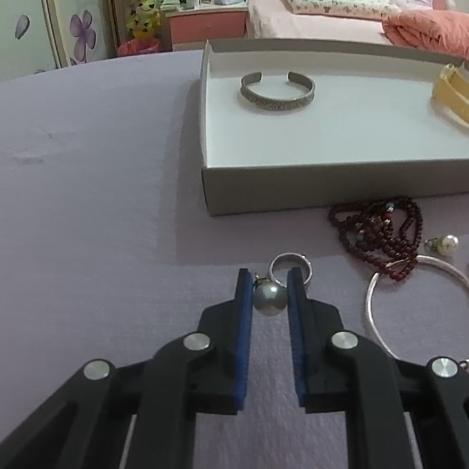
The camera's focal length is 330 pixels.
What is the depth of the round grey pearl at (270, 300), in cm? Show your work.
Real size: about 1.4 cm
Opposite edges: (270, 279), (270, 315)
Apparent size = 315 - 279 = 36 px
Depth = focal length * real size / apparent size = 330 * 1.4 / 36 = 12.8 cm
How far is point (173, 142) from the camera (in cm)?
23.5
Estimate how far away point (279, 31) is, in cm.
133.1
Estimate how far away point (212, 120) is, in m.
0.253
